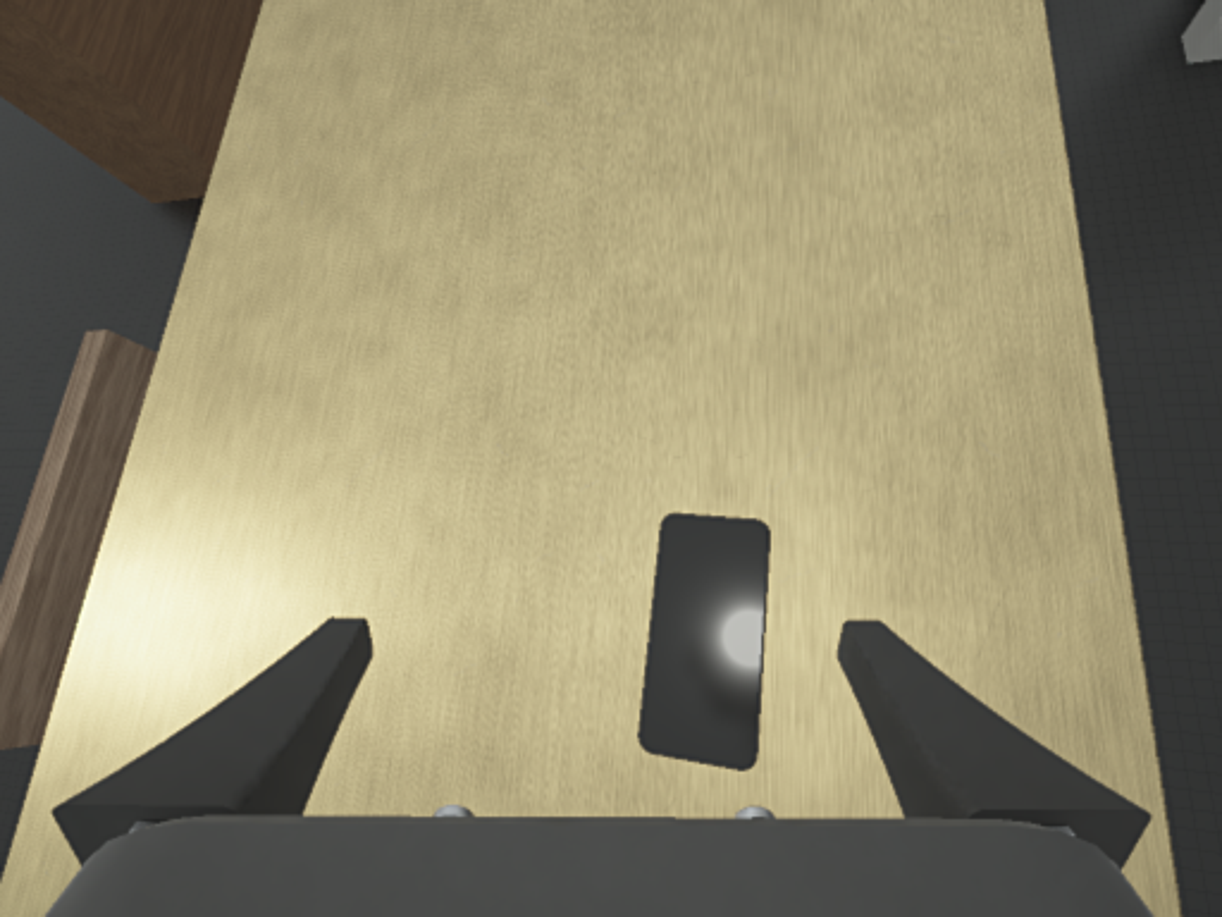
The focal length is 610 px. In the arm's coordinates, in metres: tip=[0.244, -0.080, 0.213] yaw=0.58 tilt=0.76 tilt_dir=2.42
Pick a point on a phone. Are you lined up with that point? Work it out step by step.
Phone: at (707, 641)
Spot straight below the gripper: (718, 639)
Offset right in the picture ≈ -0.006 m
Offset up in the picture ≈ -0.001 m
Picture right, in the arm's axes = (cos(yaw), sin(yaw)) = (cos(0.58), sin(0.58)) = (0.836, 0.548)
Picture up, in the arm's axes = (-sin(yaw), cos(yaw)) = (-0.548, 0.836)
Move = offset right × picture right + offset up × picture up = -0.006 × (0.836, 0.548) + (-0.001) × (-0.548, 0.836) = (-0.004, -0.004) m
Target = tip + move = (0.244, -0.080) + (-0.004, -0.004) = (0.240, -0.084) m
Distance to move = √((-0.004)² + (-0.004)²) = 0.006 m
Lined up (within 0.02 m)? 0.006 < 0.02, so yes
